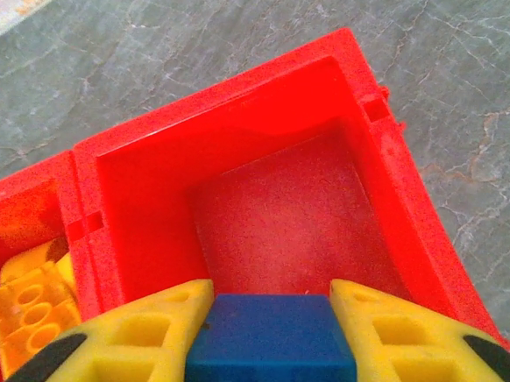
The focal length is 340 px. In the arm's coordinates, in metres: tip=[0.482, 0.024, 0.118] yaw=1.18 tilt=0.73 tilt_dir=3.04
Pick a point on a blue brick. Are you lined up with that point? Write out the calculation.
Blue brick: at (269, 343)
Spot straight below the gripper: (273, 297)
Error right in the picture ≈ 0.005 m
Error up in the picture ≈ -0.006 m
Picture right, in the arm's axes = (cos(yaw), sin(yaw)) = (cos(1.18), sin(1.18)) = (0.381, 0.925)
Picture up, in the arm's axes = (-sin(yaw), cos(yaw)) = (-0.925, 0.381)
Move = error right × picture right + error up × picture up = 0.005 × (0.381, 0.925) + (-0.006) × (-0.925, 0.381) = (0.007, 0.002) m
New position = tip + move = (0.482, 0.024) + (0.007, 0.002) = (0.489, 0.026) m
Distance to move = √(0.007² + 0.002²) = 0.007 m
Lined up (within 0.02 m)? 0.007 < 0.02, so yes
